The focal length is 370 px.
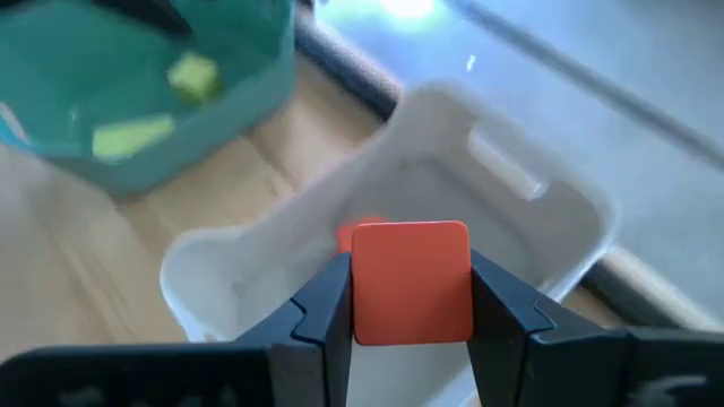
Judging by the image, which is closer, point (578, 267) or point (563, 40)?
point (578, 267)

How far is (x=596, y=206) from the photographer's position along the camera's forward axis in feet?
0.616

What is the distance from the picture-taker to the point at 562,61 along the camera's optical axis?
1.515 metres

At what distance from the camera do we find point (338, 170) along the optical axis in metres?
0.229

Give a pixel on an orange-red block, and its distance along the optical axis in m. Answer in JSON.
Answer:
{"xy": [412, 280], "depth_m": 0.091}

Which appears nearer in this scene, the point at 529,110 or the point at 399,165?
the point at 399,165

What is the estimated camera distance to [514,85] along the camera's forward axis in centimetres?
146.1

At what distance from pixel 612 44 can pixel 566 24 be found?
217 millimetres

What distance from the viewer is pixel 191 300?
6.91 inches

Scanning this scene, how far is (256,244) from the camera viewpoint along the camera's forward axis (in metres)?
0.220

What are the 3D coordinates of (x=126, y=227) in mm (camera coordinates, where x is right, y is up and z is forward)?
(-181, -17, 271)

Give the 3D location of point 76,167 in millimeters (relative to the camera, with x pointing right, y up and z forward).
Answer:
(-186, 23, 230)

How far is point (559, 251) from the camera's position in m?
0.225

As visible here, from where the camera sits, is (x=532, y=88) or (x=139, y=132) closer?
(x=139, y=132)

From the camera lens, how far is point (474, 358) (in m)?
0.084

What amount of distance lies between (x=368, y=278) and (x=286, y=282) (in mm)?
170

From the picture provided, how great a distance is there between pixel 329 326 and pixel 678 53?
6.895ft

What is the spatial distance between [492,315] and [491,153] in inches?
6.81
